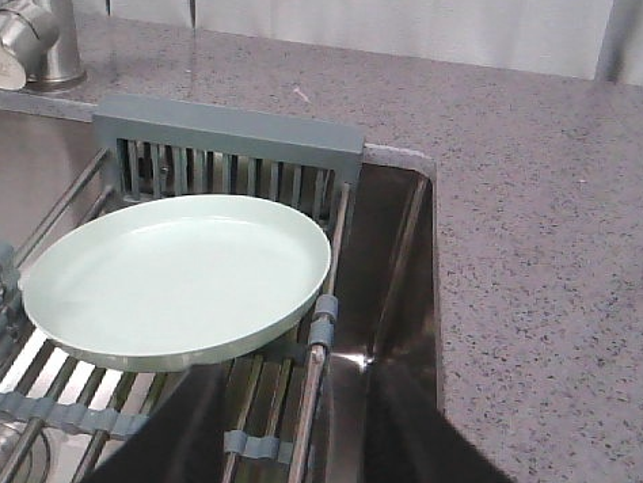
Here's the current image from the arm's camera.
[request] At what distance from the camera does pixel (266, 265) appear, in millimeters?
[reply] 433 millimeters, roughly.
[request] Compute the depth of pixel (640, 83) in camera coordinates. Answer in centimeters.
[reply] About 61.2 centimeters.
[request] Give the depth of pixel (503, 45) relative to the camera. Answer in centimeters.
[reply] It's 60.7 centimeters away.
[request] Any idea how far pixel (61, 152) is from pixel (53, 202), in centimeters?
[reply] That's roughly 4.8 centimeters.
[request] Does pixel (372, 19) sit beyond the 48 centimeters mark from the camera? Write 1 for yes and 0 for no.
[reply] 1
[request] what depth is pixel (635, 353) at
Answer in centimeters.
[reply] I'd say 32.8 centimeters.
